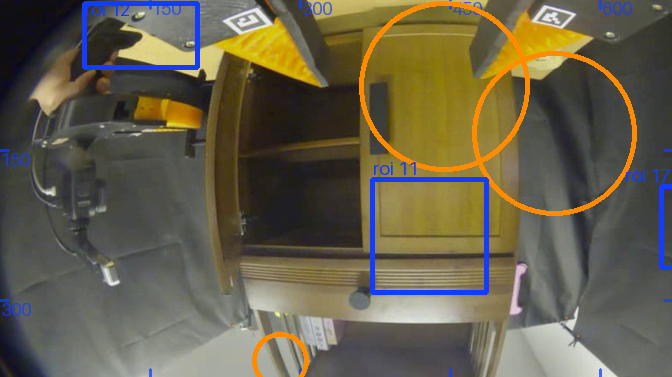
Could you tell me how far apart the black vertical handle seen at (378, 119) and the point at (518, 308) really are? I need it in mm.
1390 millimetres
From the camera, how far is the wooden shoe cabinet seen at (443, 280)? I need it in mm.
480 millimetres
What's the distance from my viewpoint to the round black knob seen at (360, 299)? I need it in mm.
504 millimetres
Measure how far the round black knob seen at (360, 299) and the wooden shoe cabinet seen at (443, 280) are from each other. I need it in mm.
175 millimetres
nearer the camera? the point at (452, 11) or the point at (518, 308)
the point at (452, 11)
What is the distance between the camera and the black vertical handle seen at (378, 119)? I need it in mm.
524 millimetres
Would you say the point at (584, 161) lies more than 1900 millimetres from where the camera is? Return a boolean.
false
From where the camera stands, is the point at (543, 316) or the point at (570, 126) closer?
the point at (570, 126)
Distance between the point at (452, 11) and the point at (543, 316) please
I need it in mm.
1681 millimetres
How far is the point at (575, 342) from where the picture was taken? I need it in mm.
899 millimetres
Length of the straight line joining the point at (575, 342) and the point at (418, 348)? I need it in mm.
1119 millimetres
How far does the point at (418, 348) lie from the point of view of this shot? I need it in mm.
910 millimetres
